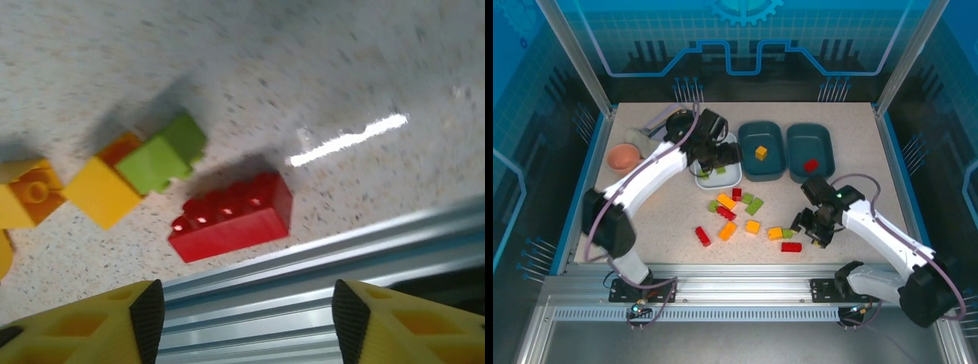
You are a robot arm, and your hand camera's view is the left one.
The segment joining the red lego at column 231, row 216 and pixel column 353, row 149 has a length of 0.067 m.
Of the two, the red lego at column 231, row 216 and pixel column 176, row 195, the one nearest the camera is the red lego at column 231, row 216.
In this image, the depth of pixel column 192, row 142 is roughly 0.143 m.
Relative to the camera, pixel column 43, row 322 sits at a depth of 0.065 m.
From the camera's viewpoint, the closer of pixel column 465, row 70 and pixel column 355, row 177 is pixel column 465, row 70.
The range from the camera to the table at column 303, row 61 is 0.127 m.
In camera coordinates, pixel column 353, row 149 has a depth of 0.144 m.
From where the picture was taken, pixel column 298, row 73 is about 0.130 m away.
